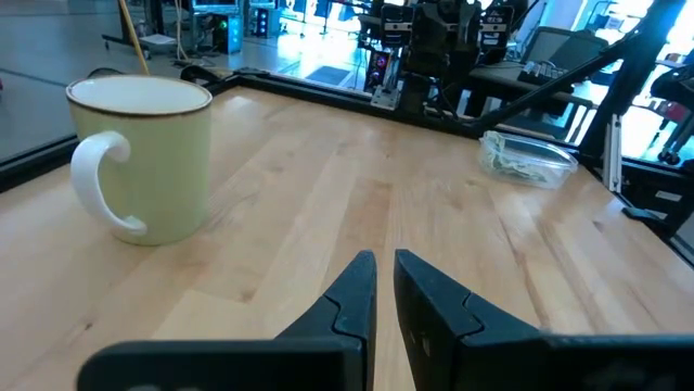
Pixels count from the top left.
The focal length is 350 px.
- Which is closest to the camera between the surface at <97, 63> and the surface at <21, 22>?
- The surface at <97, 63>
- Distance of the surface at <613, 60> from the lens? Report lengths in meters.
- 0.636 metres
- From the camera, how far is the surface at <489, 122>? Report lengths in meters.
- 0.724 metres
